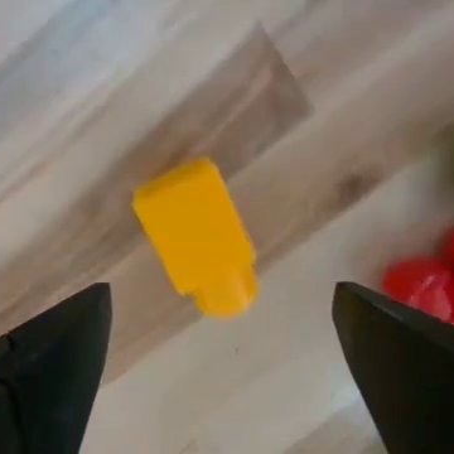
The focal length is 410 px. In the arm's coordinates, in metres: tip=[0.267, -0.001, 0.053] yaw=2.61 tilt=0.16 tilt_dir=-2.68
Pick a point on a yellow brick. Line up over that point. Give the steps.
Yellow brick: at (197, 250)
Going straight down, the gripper lands at: (211, 263)
Offset right in the picture ~ -0.005 m
Offset up in the picture ~ 0.005 m
Picture right, in the arm's axes = (cos(yaw), sin(yaw)) = (cos(2.61), sin(2.61)) = (-0.862, 0.507)
Picture up, in the arm's axes = (-sin(yaw), cos(yaw)) = (-0.507, -0.862)
Move = offset right * picture right + offset up * picture up = -0.005 * (-0.862, 0.507) + 0.005 * (-0.507, -0.862) = (0.002, -0.007) m
Target = tip + move = (0.267, -0.001) + (0.002, -0.007) = (0.269, -0.008) m
Distance to move = sqrt(0.002**2 + (-0.007)**2) = 0.007 m
Lined up to begin with (within 0.02 m)? 0.007 < 0.02, so yes
